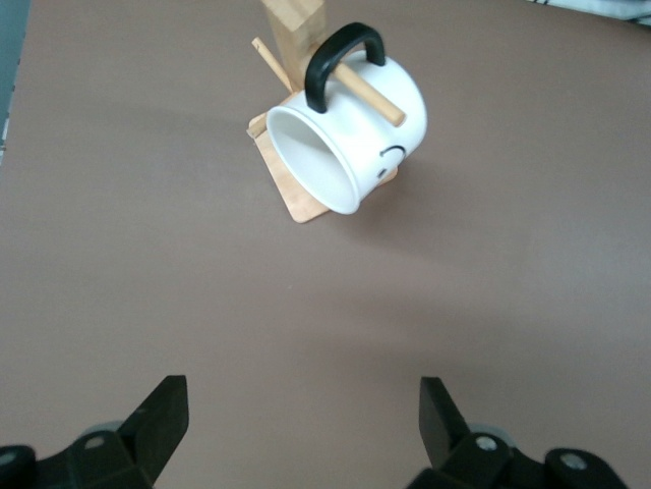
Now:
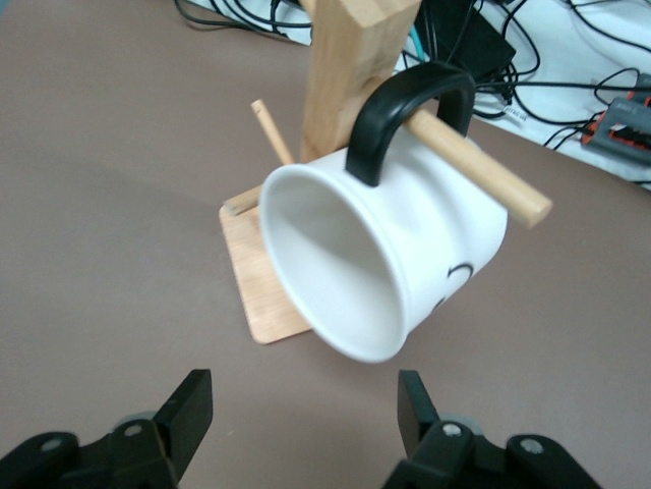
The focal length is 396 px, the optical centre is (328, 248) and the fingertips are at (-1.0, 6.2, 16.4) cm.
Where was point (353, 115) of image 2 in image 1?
[305, 69]
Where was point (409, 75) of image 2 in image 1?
[332, 40]
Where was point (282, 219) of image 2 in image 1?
[284, 135]
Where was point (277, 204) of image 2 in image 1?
[278, 127]
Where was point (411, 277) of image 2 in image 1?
[354, 163]
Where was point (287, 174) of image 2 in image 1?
[275, 112]
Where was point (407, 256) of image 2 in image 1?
[349, 151]
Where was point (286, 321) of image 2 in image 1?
[315, 204]
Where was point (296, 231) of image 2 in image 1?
[296, 141]
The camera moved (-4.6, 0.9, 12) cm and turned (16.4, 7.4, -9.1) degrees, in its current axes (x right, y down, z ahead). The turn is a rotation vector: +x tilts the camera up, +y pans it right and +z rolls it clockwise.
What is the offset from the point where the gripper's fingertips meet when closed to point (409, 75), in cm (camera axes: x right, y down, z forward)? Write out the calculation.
Match in image 1: (332, 40)
Lens distortion: small
Corrected for the turn = (332, 40) rotated by (-16.4, -7.4, 9.1) degrees = (304, 167)
Parallax in x = 304 - 409 = -105 px
Pixels from centre = 304 - 328 = -24 px
Depth = (focal length * move right - pixels from centre * move ahead) / parallax = (396 * (-4.6) - (-24) * 12) / (-105) = (-1821.6 - (-288)) / (-105) = -1533.6 / (-105) = 14.6 cm
Right of the camera = (x - centre x) * depth / focal length = (409 - 328) * 14.6 / 396 = 3.0 cm
Down from the camera = (y - centre y) * depth / focal length = (75 - 248) * 14.6 / 396 = -6.4 cm
From the fingertips = (right, down, depth) - fingertips = (3.0, -6.4, 14.6) - (-1.0, 6.2, 16.4) = (4.0, -12.6, -1.8) cm
Would closing now pinch that exact spot? no
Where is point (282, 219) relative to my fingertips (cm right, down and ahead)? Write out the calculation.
Match in image 1: (284, 135)
Lens distortion: small
Corrected for the turn = (284, 135) rotated by (-16.4, -7.4, 9.1) degrees = (243, 241)
Parallax in x = 243 - 282 = -39 px
Pixels from centre = 243 - 328 = -85 px
Depth = (focal length * move right - pixels from centre * move ahead) / parallax = (396 * (-4.6) - (-85) * 12) / (-39) = (-1821.6 - (-1020)) / (-39) = -801.6 / (-39) = 20.6 cm
Right of the camera = (x - centre x) * depth / focal length = (282 - 328) * 20.6 / 396 = -2.4 cm
Down from the camera = (y - centre y) * depth / focal length = (219 - 248) * 20.6 / 396 = -1.5 cm
From the fingertips = (right, down, depth) - fingertips = (-2.4, -1.5, 20.6) - (-1.0, 6.2, 16.4) = (-1.4, -7.7, 4.2) cm
Would closing now pinch that exact spot? no
